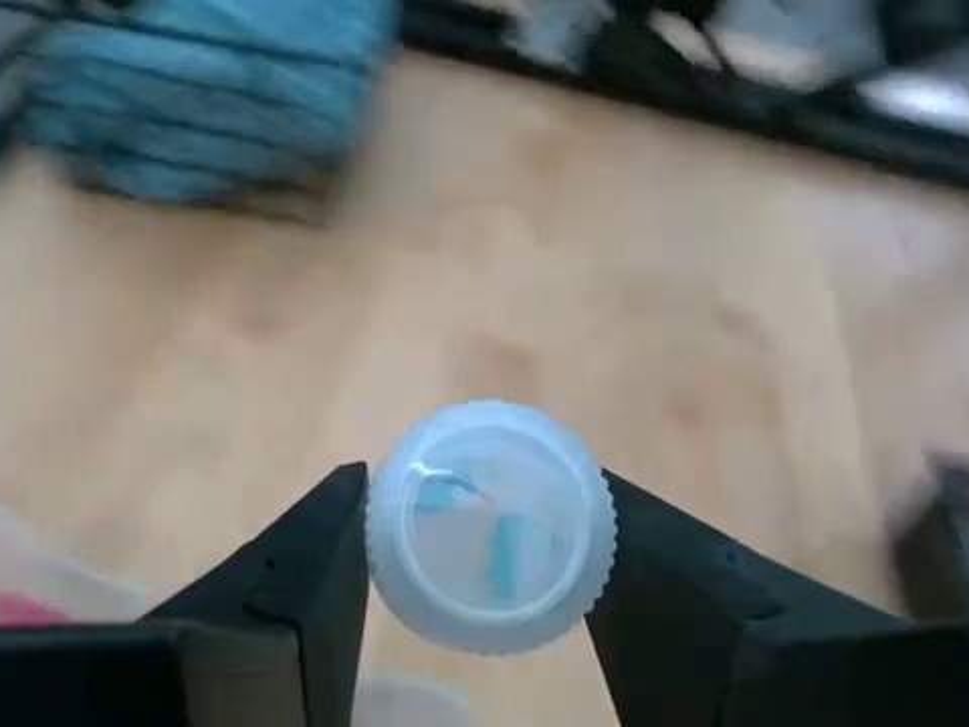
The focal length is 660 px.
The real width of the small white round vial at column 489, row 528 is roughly 1.2 in.
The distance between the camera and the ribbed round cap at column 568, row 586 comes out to 3.1 in.
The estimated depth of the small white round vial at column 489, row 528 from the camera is 3.1 in.
